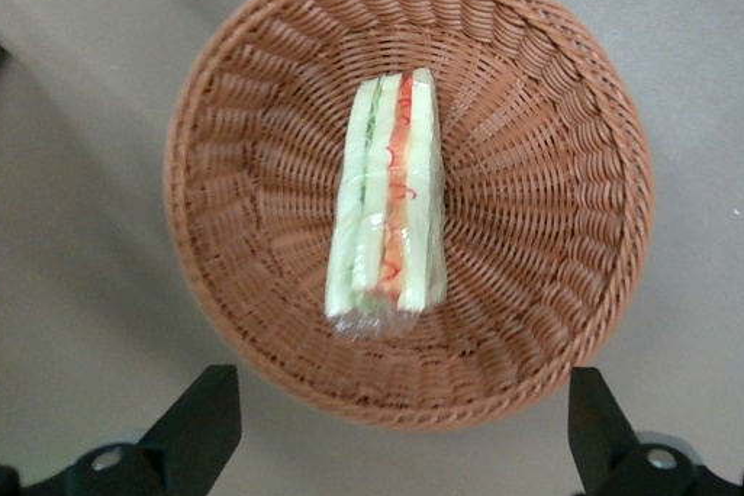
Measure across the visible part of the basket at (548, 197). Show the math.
Actual span: about 29.0 cm
Edge pixels: (166, 189), (651, 189)
Apparent span = 651 - 166 = 485 px
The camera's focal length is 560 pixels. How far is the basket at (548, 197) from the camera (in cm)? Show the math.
Distance from the camera = focal length * actual span / apparent span = 560 * 29.0 / 485 = 33.5 cm
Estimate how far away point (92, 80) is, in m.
0.392
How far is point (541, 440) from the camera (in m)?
0.416
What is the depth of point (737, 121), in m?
0.351
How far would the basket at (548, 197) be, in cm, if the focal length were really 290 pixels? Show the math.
Distance from the camera = focal length * actual span / apparent span = 290 * 29.0 / 485 = 17.3 cm
